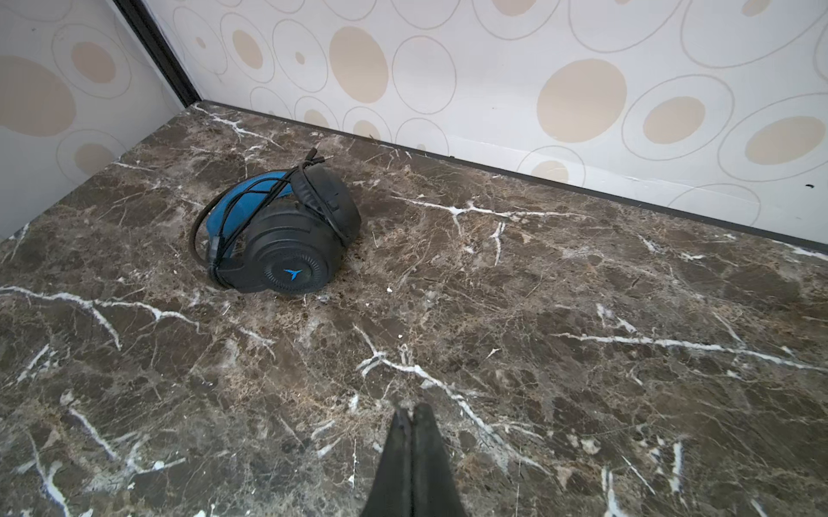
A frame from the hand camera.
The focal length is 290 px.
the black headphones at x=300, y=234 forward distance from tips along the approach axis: 21 cm.
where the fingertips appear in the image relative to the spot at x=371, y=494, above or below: Above.
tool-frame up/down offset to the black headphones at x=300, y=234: 3 cm down.
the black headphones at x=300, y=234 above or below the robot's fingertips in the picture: Above.
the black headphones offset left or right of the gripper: 11 cm left.
